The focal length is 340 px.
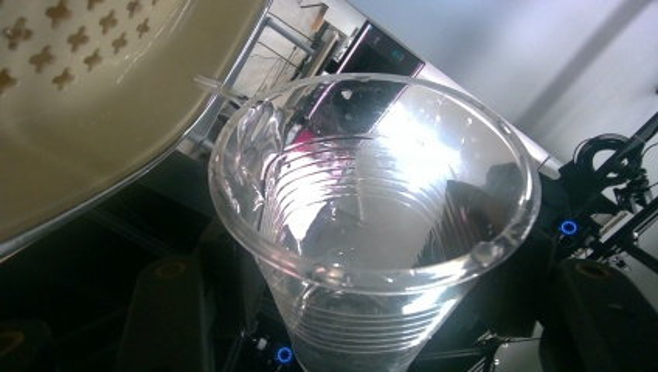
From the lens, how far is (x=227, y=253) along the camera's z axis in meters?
0.07

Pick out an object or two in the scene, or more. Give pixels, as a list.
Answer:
- clear plastic cup (373,225)
